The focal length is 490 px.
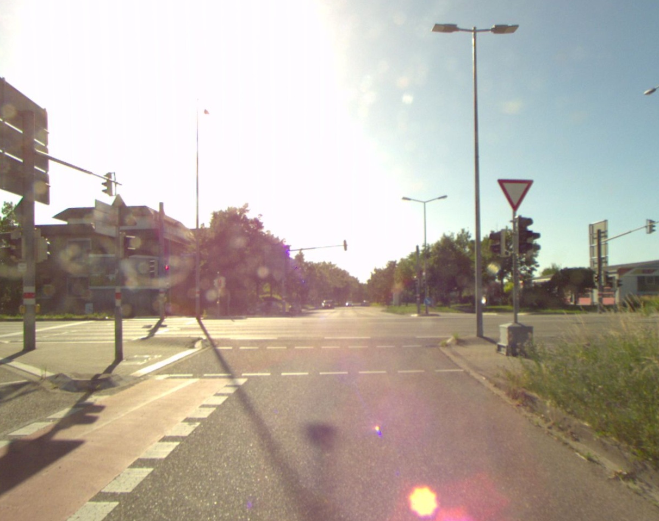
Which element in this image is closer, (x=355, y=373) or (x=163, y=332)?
(x=355, y=373)

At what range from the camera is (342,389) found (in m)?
8.12

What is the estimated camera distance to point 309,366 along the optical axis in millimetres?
10407

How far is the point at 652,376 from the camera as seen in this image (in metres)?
5.35

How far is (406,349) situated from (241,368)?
16.3 feet

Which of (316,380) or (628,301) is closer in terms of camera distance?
(316,380)

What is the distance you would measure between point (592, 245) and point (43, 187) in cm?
3779

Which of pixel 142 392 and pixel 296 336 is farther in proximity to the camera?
pixel 296 336

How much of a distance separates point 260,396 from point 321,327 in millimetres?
12460

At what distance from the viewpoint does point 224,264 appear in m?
55.1

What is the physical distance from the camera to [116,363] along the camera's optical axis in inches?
418

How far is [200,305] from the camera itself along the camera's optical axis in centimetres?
5550

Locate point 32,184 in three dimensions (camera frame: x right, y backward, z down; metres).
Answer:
(-8.11, -13.32, -2.03)

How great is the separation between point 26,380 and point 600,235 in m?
38.3

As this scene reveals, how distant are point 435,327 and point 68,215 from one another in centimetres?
5102

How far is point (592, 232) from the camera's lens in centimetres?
3916

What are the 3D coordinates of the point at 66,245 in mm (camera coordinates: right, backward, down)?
(-27138, -50113, -1523)

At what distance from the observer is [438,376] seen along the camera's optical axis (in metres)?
9.24

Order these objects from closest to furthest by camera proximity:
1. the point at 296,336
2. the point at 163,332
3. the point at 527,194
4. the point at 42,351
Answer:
the point at 527,194
the point at 42,351
the point at 296,336
the point at 163,332

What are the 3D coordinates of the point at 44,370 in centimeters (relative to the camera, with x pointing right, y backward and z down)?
(-596, -995, 231)

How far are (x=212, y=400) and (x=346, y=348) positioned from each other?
258 inches

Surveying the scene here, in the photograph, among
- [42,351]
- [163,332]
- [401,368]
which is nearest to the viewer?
[401,368]

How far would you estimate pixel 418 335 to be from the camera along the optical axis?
56.4ft
